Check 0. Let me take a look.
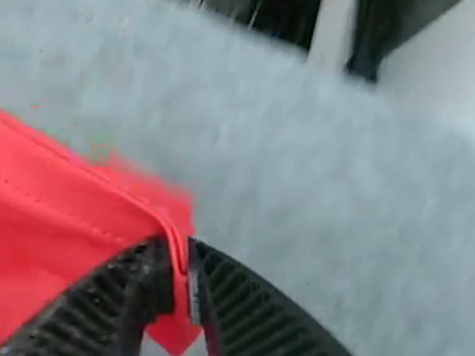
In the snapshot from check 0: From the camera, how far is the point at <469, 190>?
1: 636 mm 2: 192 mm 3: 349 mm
3
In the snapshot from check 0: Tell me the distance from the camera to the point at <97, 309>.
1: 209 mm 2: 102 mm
2
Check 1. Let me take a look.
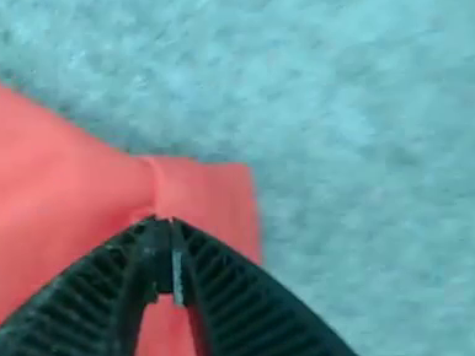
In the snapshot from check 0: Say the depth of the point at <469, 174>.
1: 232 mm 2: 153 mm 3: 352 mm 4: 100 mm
3
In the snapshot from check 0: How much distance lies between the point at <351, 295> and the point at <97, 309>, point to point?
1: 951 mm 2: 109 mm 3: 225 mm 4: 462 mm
3
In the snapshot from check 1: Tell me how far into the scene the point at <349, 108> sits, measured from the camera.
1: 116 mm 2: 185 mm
2
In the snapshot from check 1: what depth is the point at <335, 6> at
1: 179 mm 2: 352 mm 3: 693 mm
1
